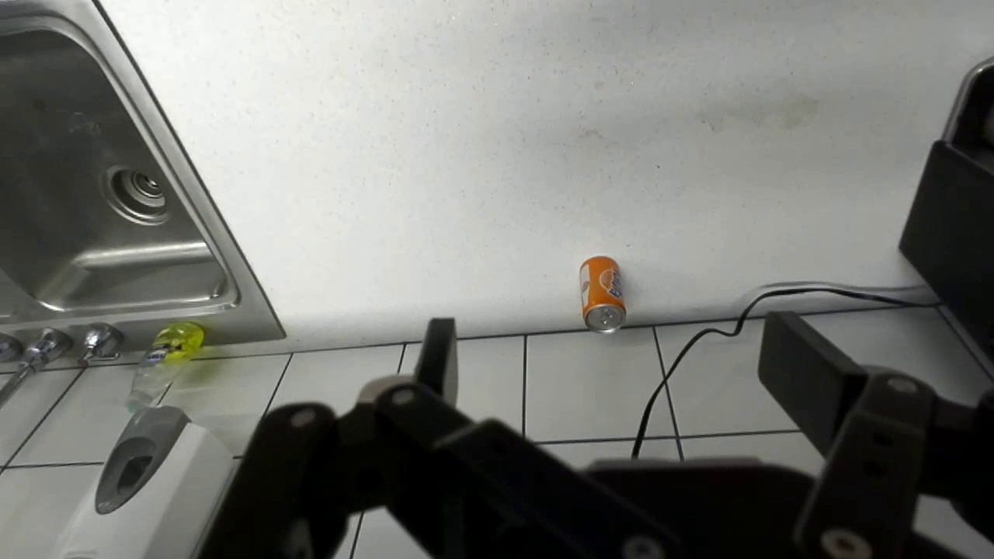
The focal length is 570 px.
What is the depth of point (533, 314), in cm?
87.0
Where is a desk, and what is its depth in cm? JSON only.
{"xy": [388, 193], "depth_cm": 75.5}
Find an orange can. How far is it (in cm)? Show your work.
Position in the image: (601, 289)
Endpoints: (601, 256), (604, 333)
Span in pixels = √((604 - 601)² + (333 - 256)²) = 77 px
Actual span ≈ 10.6 cm
Distance = focal length · actual span / span in pixels = 570 · 10.6 / 77 = 78.5 cm
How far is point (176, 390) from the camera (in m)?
0.917
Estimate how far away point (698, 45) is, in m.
0.606
